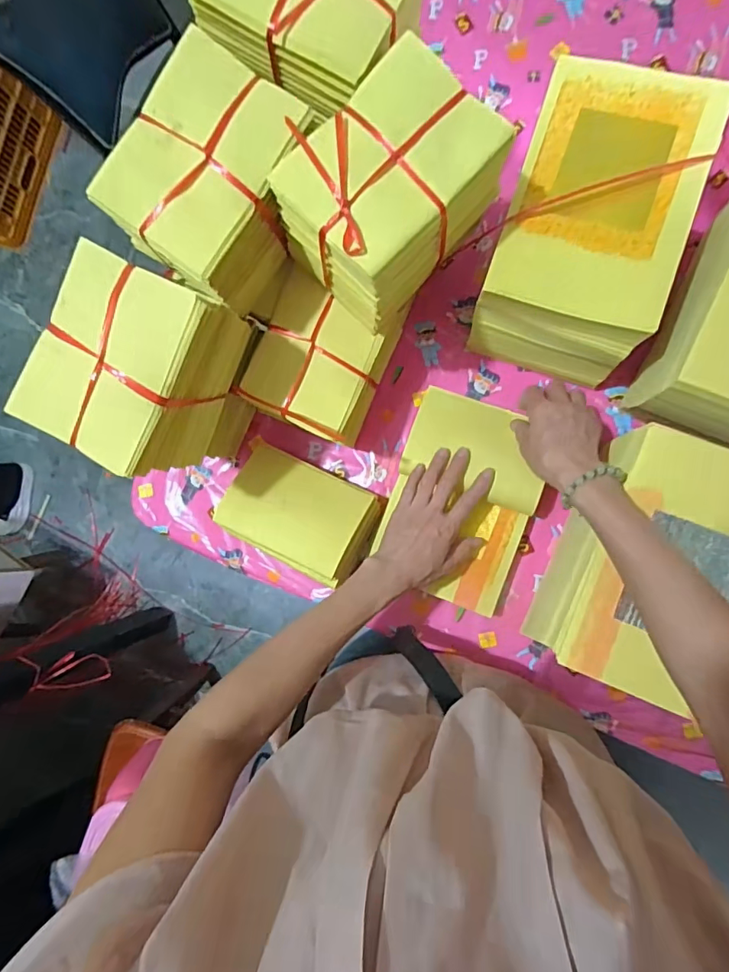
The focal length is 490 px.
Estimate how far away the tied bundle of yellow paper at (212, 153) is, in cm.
44.9
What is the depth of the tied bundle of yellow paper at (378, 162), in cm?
43.1
